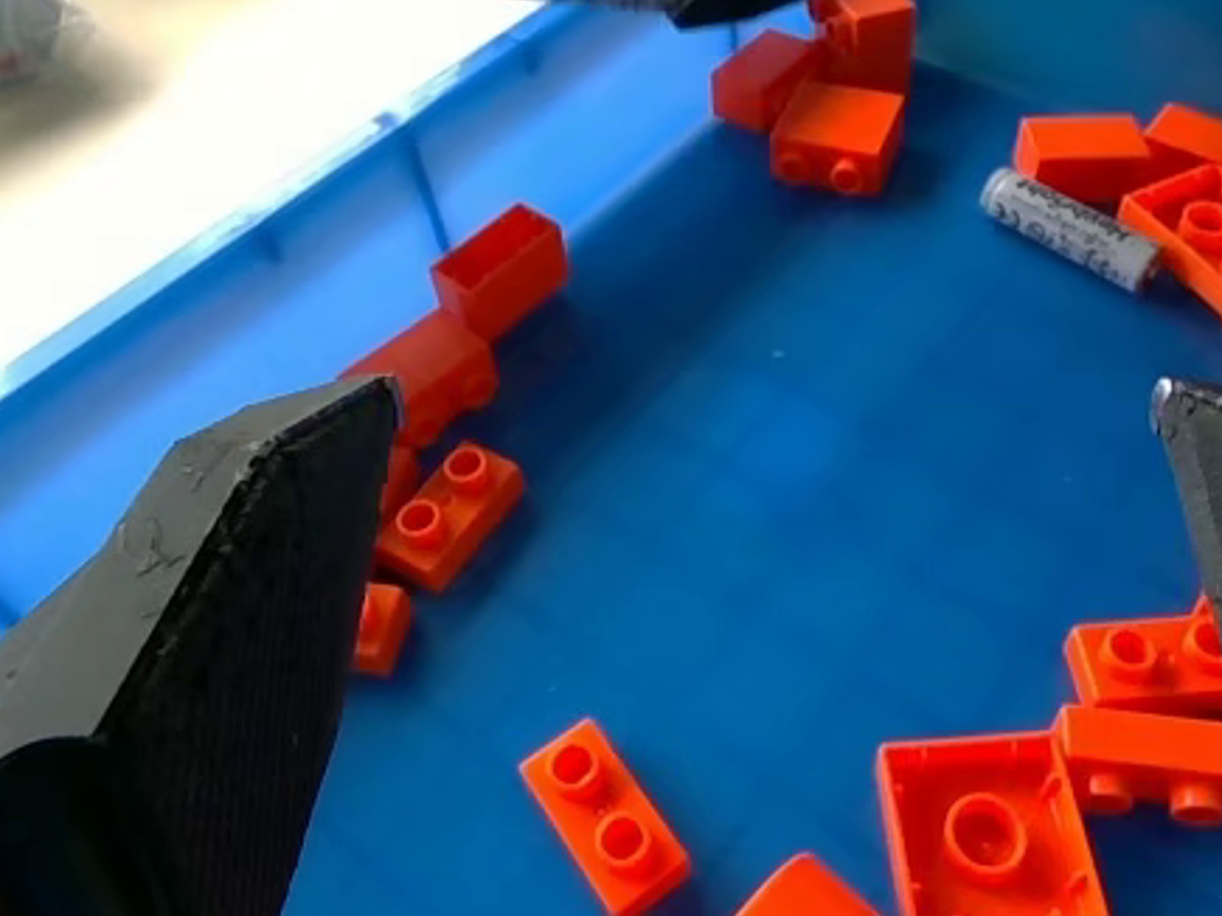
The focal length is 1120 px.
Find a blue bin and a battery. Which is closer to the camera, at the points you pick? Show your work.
Blue bin: pixel (838, 453), depth ≈ 23.3 cm
Battery: pixel (1082, 234), depth ≈ 25.8 cm
Compare the depths: 23.3 < 25.8
Closer: blue bin
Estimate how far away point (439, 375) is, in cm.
23.4
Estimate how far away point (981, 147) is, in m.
0.298
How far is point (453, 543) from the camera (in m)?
0.213
